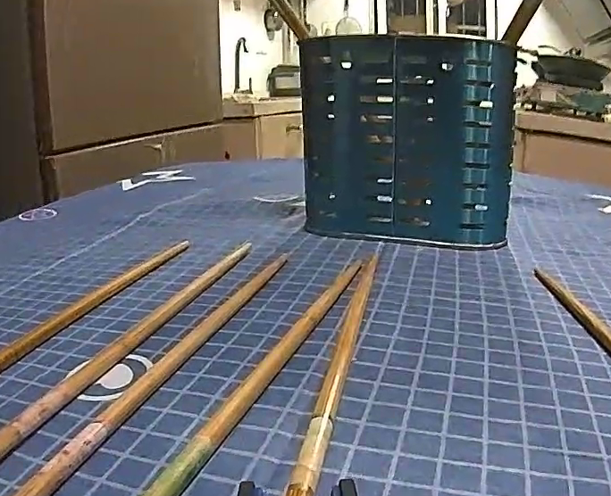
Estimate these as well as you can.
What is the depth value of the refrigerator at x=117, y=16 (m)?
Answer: That's 0.936 metres.
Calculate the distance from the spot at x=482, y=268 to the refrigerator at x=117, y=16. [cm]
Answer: It comes to 88.9 centimetres.
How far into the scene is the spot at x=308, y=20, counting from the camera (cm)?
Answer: The depth is 339.7 centimetres.
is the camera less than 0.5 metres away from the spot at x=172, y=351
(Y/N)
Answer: Y.
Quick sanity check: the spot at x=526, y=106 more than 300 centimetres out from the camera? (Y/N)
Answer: N.
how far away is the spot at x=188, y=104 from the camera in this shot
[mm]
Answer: Estimated at 1193 millimetres.
